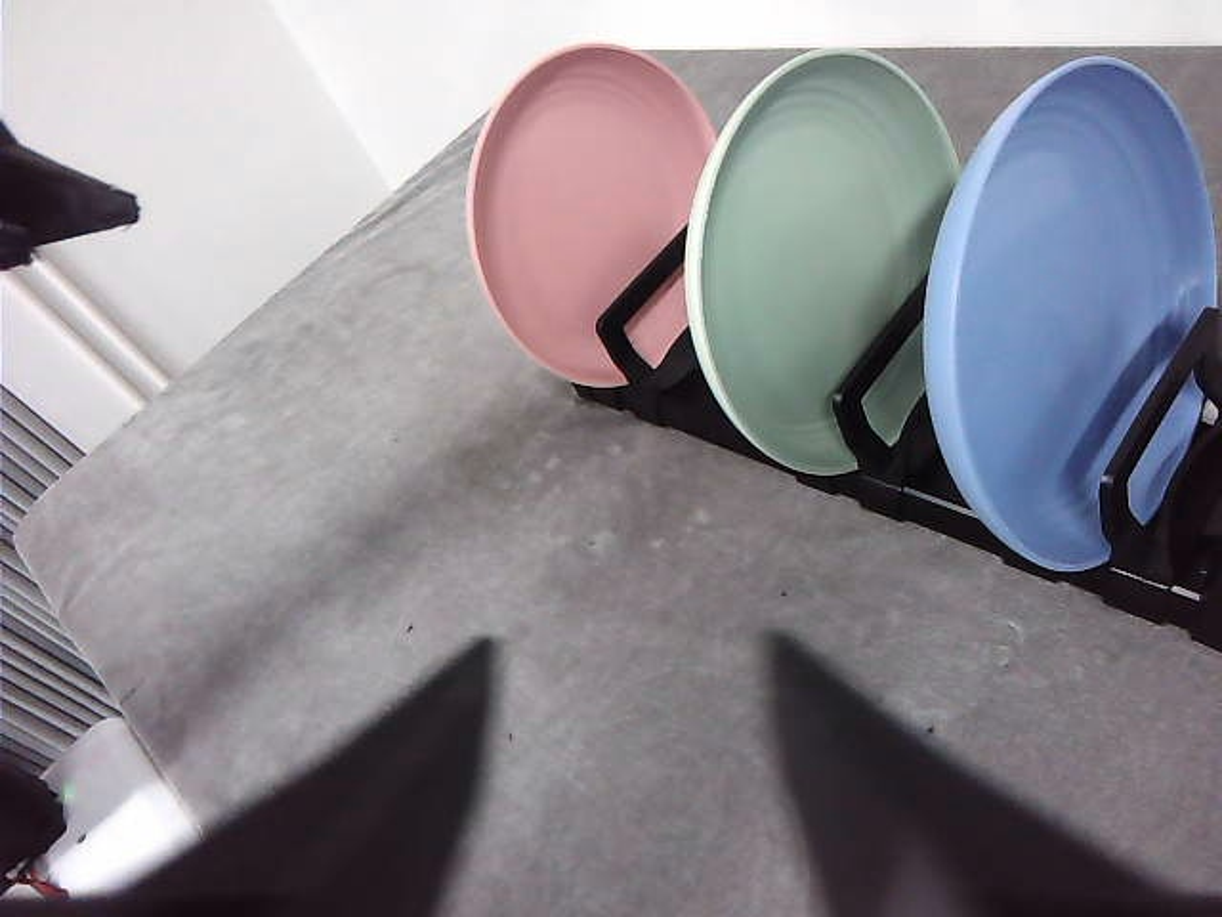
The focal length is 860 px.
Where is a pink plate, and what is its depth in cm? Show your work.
Location: (592, 151)
Edge pixels: (519, 341), (632, 53)
Size in the image = √((632 − 519)² + (341 − 53)²) = 309 px
Actual size ≈ 18.3 cm
Depth = focal length × actual size ÷ size in the image = 860 × 18.3 ÷ 309 = 50.9 cm
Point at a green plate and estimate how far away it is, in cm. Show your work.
Location: (833, 163)
Edge pixels: (739, 428), (875, 57)
Size in the image = √((875 − 739)² + (428 − 57)²) = 395 px
Actual size ≈ 18.4 cm
Depth = focal length × actual size ÷ size in the image = 860 × 18.4 ÷ 395 = 40.1 cm
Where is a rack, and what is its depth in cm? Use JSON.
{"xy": [1159, 577], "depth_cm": 35.2}
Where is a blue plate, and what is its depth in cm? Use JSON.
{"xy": [1072, 276], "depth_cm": 36.8}
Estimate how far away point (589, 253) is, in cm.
54.7
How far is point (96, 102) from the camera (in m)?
1.297
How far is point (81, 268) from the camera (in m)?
1.353
